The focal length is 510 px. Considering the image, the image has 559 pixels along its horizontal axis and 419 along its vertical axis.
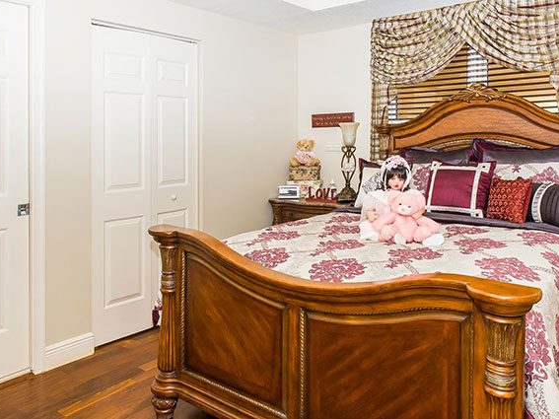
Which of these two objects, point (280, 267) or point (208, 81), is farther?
point (208, 81)

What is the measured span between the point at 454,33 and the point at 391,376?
2.94 m

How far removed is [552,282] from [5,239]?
265 centimetres

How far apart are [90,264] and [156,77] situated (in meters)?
1.32

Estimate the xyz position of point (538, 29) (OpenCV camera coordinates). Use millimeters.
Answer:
(1718, -1195, 3341)

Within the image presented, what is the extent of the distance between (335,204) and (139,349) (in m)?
1.77

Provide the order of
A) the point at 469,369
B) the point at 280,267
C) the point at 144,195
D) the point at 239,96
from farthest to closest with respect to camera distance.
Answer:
the point at 239,96, the point at 144,195, the point at 280,267, the point at 469,369

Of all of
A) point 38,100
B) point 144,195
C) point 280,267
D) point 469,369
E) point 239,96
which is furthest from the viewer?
point 239,96

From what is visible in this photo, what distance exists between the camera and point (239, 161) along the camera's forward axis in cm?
419

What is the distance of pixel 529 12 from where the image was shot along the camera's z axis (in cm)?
336

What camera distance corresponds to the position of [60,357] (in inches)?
118

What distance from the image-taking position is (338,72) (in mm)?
4480

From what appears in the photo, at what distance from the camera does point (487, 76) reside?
370cm

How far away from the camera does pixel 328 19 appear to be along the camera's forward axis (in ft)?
13.6

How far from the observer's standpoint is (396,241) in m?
2.40

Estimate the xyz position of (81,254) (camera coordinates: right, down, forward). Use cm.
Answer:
(-120, 27, 312)

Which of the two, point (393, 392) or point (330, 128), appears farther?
point (330, 128)

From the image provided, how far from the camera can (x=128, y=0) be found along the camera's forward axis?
3282mm

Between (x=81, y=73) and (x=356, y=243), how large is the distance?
1919mm

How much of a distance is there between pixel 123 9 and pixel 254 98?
134 centimetres

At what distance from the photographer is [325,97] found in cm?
458

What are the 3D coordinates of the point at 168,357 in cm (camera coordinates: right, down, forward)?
(-50, 66, 231)

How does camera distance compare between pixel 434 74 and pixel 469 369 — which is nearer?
pixel 469 369
